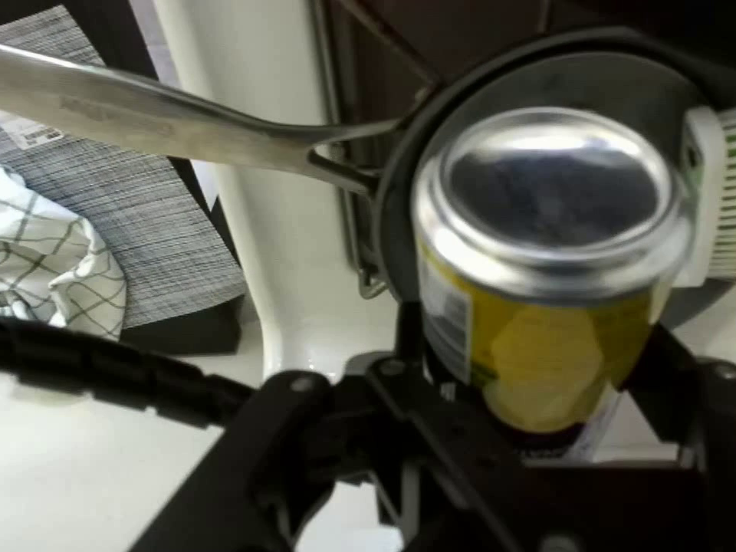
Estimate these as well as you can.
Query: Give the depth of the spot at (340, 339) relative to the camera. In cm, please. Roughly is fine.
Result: Around 44 centimeters
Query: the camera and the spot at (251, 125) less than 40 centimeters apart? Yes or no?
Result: Yes
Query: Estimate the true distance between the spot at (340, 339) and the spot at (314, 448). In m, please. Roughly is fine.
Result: Around 0.33 meters
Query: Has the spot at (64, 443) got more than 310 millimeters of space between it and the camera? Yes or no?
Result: Yes
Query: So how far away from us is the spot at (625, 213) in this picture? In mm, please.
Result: Around 109 millimeters
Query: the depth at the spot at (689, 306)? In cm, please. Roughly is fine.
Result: Around 30 centimeters
